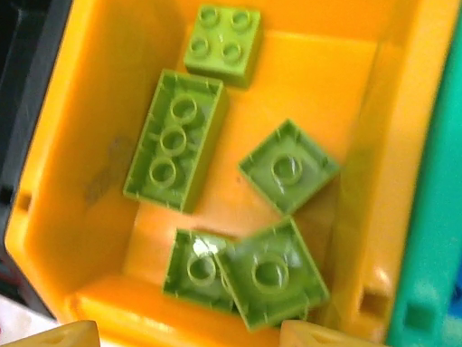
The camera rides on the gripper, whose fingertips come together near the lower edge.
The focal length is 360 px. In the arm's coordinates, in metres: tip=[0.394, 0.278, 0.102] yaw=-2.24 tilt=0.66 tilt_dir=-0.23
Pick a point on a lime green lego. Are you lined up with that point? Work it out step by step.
Lime green lego: at (185, 116)
Where the gripper would land if lowered straight down: (236, 305)
Gap right in the picture ≈ -0.023 m
Gap up in the picture ≈ 0.089 m
Picture right, in the arm's axes = (cos(yaw), sin(yaw)) = (cos(-2.24), sin(-2.24)) = (-0.620, -0.784)
Picture up, in the arm's axes = (-sin(yaw), cos(yaw)) = (0.784, -0.620)
Move = gap right * picture right + gap up * picture up = -0.023 * (-0.620, -0.784) + 0.089 * (0.784, -0.620) = (0.084, -0.037) m
Goal = tip + move = (0.394, 0.278) + (0.084, -0.037) = (0.478, 0.241) m
Length of the move = sqrt(0.084^2 + (-0.037)^2) = 0.092 m
Lined up (within 0.02 m)? 0.092 >= 0.02, so no
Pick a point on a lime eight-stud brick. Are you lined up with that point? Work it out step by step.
Lime eight-stud brick: at (193, 279)
Where the gripper would land if lowered straight down: (236, 305)
Gap right in the picture ≈ -0.018 m
Gap up in the picture ≈ 0.011 m
Picture right, in the arm's axes = (cos(yaw), sin(yaw)) = (cos(-2.24), sin(-2.24)) = (-0.620, -0.784)
Picture up, in the arm's axes = (-sin(yaw), cos(yaw)) = (0.784, -0.620)
Move = gap right * picture right + gap up * picture up = -0.018 * (-0.620, -0.784) + 0.011 * (0.784, -0.620) = (0.020, 0.007) m
Goal = tip + move = (0.394, 0.278) + (0.020, 0.007) = (0.414, 0.285) m
Length of the move = sqrt(0.020^2 + 0.007^2) = 0.021 m
Lined up (within 0.02 m)? 0.021 >= 0.02, so no
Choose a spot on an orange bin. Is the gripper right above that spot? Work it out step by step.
Orange bin: at (351, 60)
Where the gripper would land if lowered straight down: (236, 305)
Gap right in the picture ≈ 0.056 m
Gap up in the picture ≈ 0.114 m
Picture right, in the arm's axes = (cos(yaw), sin(yaw)) = (cos(-2.24), sin(-2.24)) = (-0.620, -0.784)
Picture up, in the arm's axes = (-sin(yaw), cos(yaw)) = (0.784, -0.620)
Move = gap right * picture right + gap up * picture up = 0.056 * (-0.620, -0.784) + 0.114 * (0.784, -0.620) = (0.055, -0.115) m
Goal = tip + move = (0.394, 0.278) + (0.055, -0.115) = (0.449, 0.163) m
Length of the move = sqrt(0.055^2 + (-0.115)^2) = 0.127 m
Lined up (within 0.02 m)? 0.127 >= 0.02, so no
